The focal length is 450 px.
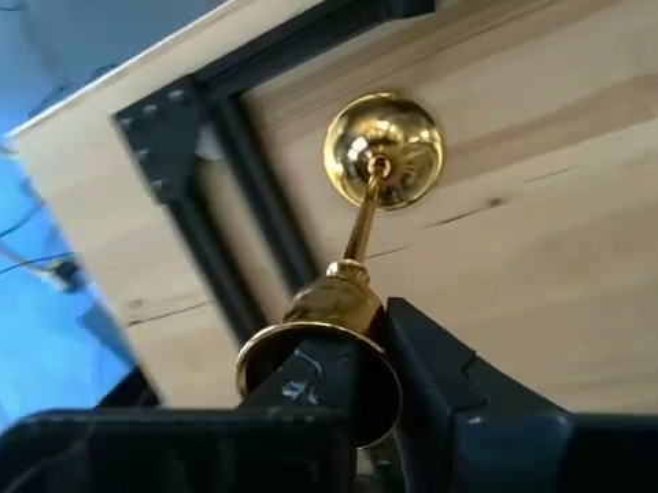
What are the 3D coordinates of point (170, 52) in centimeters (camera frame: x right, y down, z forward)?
(-9.8, -12.0, 27.4)

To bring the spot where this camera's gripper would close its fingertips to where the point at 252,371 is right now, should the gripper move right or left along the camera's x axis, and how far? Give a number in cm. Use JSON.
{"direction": "left", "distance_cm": 2.5}

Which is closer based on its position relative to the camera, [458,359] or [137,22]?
[458,359]

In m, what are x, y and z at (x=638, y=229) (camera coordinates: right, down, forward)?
(0.169, -0.009, 0.240)

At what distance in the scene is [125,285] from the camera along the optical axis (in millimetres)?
362

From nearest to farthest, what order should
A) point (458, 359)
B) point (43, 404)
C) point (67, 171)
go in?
point (458, 359)
point (67, 171)
point (43, 404)

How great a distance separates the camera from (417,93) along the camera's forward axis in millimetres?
244

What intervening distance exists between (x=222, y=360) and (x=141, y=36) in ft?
3.369

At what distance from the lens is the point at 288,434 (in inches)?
1.35

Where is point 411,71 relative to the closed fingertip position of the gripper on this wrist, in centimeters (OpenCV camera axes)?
(3.5, -11.5, 13.2)

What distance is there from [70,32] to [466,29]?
1256mm

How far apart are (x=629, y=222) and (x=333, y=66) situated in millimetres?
184

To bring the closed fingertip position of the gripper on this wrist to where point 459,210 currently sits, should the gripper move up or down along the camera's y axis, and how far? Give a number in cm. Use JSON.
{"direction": "up", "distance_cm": 4.1}

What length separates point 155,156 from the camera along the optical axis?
291mm

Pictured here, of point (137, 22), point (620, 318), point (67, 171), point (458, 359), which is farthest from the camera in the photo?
point (137, 22)

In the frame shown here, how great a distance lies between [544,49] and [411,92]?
68 mm

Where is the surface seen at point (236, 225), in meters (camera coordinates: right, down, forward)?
(-0.064, -0.015, 0.309)

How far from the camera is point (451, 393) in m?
0.062

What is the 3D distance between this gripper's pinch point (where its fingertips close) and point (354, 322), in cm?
2.3

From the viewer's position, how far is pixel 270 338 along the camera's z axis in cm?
8.6

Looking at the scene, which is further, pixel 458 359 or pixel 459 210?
pixel 459 210

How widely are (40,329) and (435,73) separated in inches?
70.86

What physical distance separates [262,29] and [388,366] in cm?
22.8

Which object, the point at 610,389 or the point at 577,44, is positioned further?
the point at 610,389

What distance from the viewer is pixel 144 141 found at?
29.0cm

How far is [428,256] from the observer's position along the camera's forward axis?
0.917 ft

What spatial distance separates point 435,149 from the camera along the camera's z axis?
0.244m
